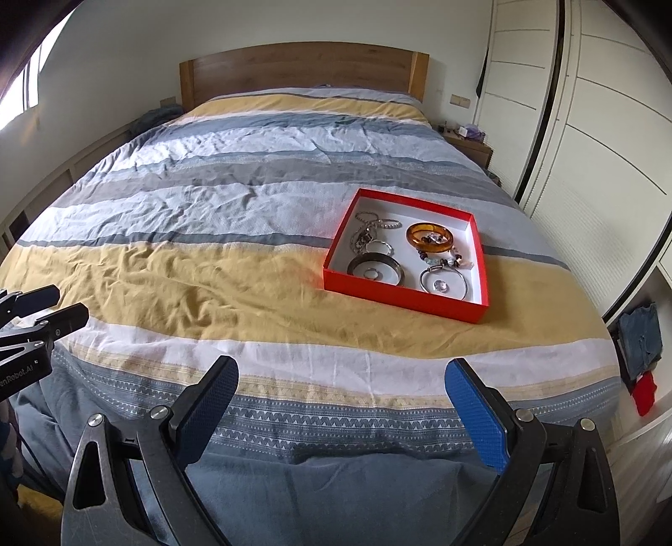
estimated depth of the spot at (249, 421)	19 cm
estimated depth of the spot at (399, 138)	87 cm
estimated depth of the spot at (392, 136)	89 cm
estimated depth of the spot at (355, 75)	136 cm
